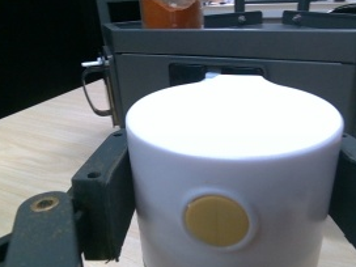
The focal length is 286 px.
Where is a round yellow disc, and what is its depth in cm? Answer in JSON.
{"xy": [216, 221], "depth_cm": 6.7}
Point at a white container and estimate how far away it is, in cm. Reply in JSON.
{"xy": [232, 187], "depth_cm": 6.4}
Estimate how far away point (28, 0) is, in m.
1.38
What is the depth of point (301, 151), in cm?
6.4
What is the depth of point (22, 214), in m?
0.06
